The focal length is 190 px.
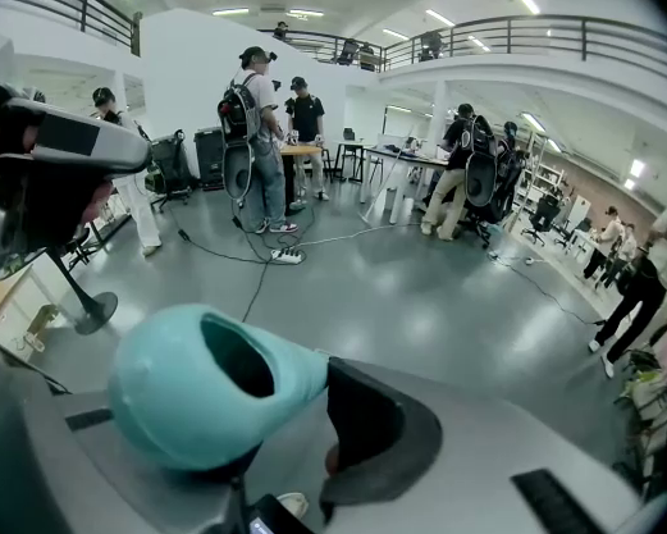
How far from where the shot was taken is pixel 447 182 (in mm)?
1713

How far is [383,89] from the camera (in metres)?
3.508

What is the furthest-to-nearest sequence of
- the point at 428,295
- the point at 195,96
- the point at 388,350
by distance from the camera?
the point at 195,96
the point at 428,295
the point at 388,350

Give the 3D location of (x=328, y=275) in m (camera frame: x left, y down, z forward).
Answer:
(0.038, 0.068, 1.457)

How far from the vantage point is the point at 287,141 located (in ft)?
6.766

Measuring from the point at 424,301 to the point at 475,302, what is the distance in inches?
18.44

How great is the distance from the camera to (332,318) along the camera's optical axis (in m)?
1.175

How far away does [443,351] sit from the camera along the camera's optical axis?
1050mm

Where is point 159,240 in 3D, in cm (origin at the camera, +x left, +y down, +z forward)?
(183.2, -28.2, 156.2)

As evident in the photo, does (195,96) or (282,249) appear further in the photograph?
(195,96)

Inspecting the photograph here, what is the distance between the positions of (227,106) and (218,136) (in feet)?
6.629

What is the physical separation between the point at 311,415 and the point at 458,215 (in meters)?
2.166

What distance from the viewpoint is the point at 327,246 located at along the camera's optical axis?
5.731 feet

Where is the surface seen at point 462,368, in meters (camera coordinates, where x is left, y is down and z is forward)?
(-0.763, 0.584, 0.965)

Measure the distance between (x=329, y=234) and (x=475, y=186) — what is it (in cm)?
144.0

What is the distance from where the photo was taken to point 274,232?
6.137ft

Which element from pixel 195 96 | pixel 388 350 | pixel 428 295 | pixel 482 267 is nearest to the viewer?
pixel 388 350

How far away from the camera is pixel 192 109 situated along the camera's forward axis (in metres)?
2.257

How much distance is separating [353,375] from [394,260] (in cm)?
168.6

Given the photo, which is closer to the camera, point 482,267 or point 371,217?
point 482,267

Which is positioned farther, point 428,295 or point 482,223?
point 482,223

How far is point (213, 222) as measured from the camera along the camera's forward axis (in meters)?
1.994

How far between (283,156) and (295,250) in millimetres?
1169
